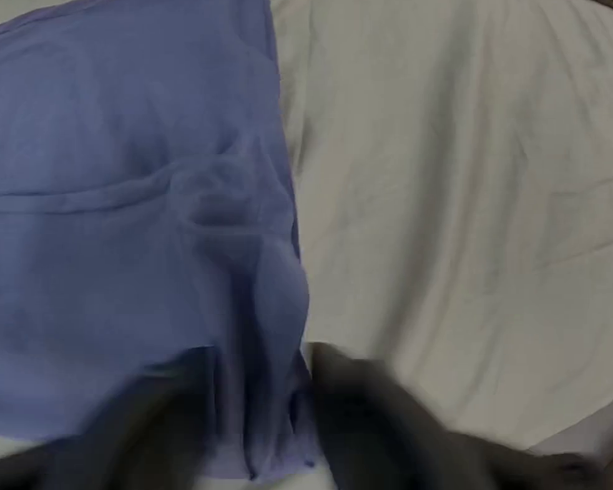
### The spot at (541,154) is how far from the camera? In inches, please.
about 8.5 inches

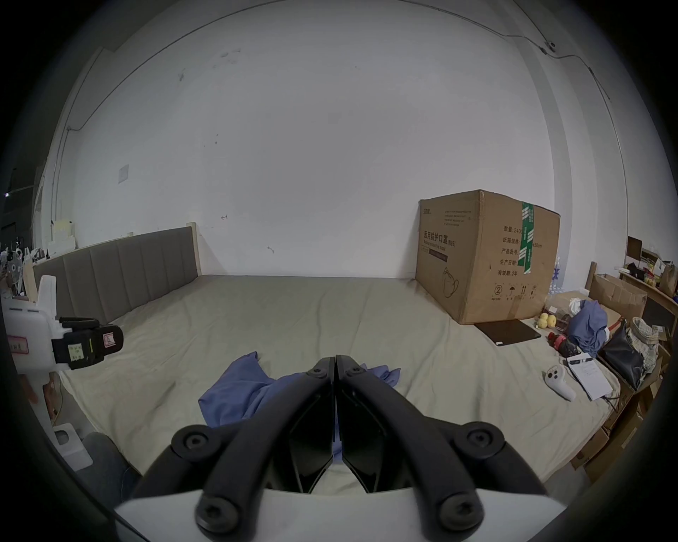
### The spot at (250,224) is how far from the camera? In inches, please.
about 46.5 inches

